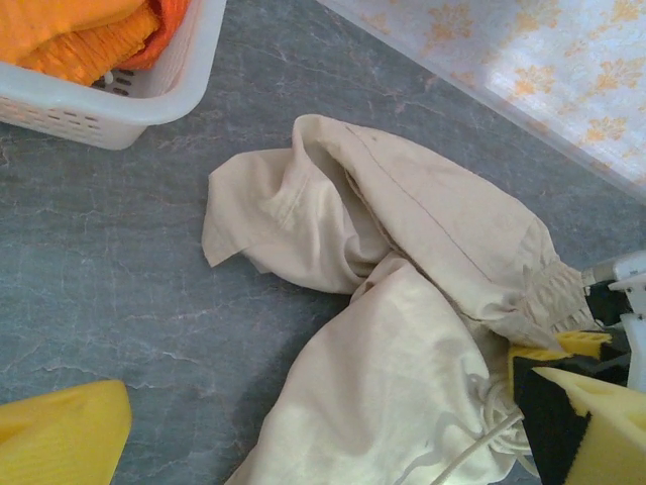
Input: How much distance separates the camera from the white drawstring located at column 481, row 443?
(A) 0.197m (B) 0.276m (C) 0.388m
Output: B
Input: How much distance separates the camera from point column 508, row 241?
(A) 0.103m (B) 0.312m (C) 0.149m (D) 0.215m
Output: B
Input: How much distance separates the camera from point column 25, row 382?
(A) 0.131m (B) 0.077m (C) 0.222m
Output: C
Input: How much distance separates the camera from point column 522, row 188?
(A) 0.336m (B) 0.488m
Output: B
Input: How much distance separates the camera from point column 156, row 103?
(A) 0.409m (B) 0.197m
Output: B
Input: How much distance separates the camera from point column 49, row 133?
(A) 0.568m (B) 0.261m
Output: B
